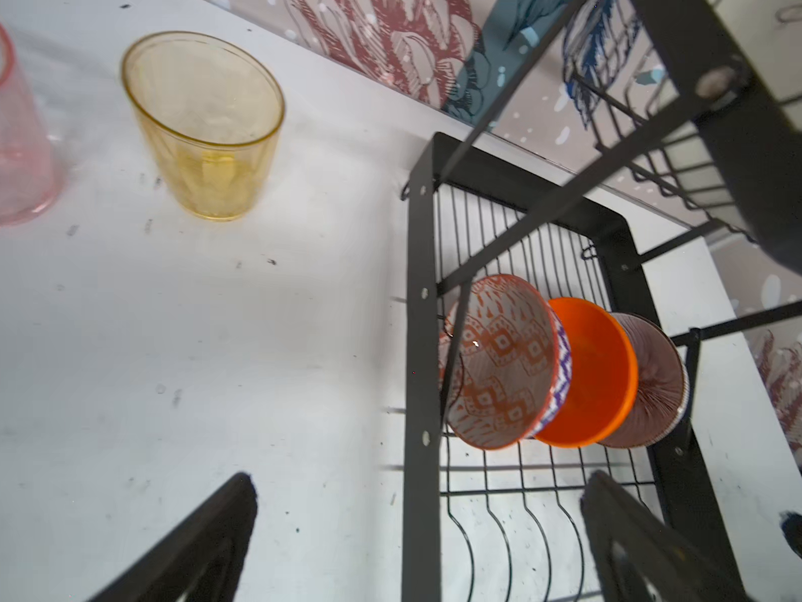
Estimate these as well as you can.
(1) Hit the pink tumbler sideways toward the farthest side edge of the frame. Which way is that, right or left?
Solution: Right.
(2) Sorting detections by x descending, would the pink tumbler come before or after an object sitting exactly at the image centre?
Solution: After.
